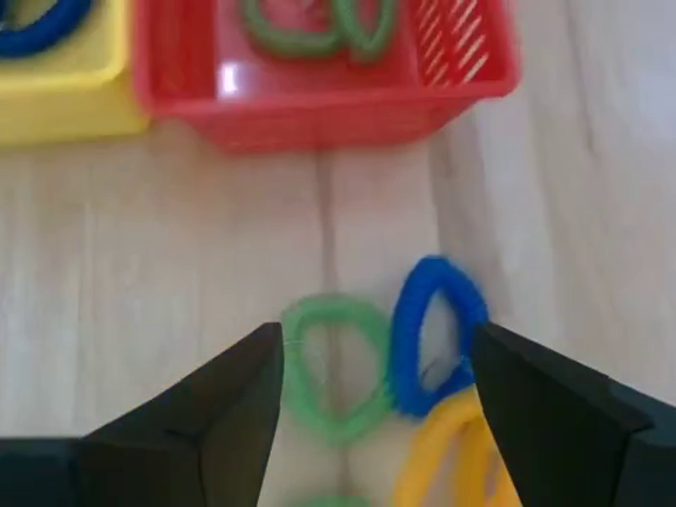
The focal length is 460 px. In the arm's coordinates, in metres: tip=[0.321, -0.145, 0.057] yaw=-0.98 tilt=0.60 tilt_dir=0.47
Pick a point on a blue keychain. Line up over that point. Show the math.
Blue keychain: at (430, 331)
Going straight down, the gripper lands at: (343, 351)
Offset right in the image ~ 0.034 m
Offset up in the image ~ 0.008 m
Image right, in the arm's axes = (cos(yaw), sin(yaw)) = (cos(-0.98), sin(-0.98)) = (0.557, -0.830)
Image up, in the arm's axes = (-sin(yaw), cos(yaw)) = (0.830, 0.557)
Move = offset right * image right + offset up * image up = 0.034 * (0.557, -0.830) + 0.008 * (0.830, 0.557) = (0.026, -0.024) m
Goal = tip + move = (0.321, -0.145) + (0.026, -0.024) = (0.347, -0.169) m
Distance to move = sqrt(0.026**2 + (-0.024)**2) = 0.035 m
Lined up to begin with (within 0.02 m)? 0.035 >= 0.02, so no
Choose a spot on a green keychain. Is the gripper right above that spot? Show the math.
Green keychain: at (334, 369)
Going straight down, the gripper lands at: (343, 351)
Offset right in the image ~ -0.004 m
Offset up in the image ~ -0.007 m
Image right, in the arm's axes = (cos(yaw), sin(yaw)) = (cos(-0.98), sin(-0.98)) = (0.557, -0.830)
Image up, in the arm's axes = (-sin(yaw), cos(yaw)) = (0.830, 0.557)
Move = offset right * image right + offset up * image up = -0.004 * (0.557, -0.830) + (-0.007) * (0.830, 0.557) = (-0.008, -0.001) m
Goal = tip + move = (0.321, -0.145) + (-0.008, -0.001) = (0.313, -0.146) m
Distance to move = sqrt((-0.008)**2 + (-0.001)**2) = 0.008 m
Lined up (within 0.02 m)? 0.008 < 0.02, so yes
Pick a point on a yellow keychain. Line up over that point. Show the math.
Yellow keychain: at (465, 459)
Going straight down, the gripper lands at: (343, 351)
Offset right in the image ~ 0.042 m
Offset up in the image ~ -0.038 m
Image right, in the arm's axes = (cos(yaw), sin(yaw)) = (cos(-0.98), sin(-0.98)) = (0.557, -0.830)
Image up, in the arm's axes = (-sin(yaw), cos(yaw)) = (0.830, 0.557)
Move = offset right * image right + offset up * image up = 0.042 * (0.557, -0.830) + (-0.038) * (0.830, 0.557) = (-0.008, -0.056) m
Goal = tip + move = (0.321, -0.145) + (-0.008, -0.056) = (0.313, -0.201) m
Distance to move = sqrt((-0.008)**2 + (-0.056)**2) = 0.057 m
Lined up to begin with (within 0.02 m)? 0.057 >= 0.02, so no
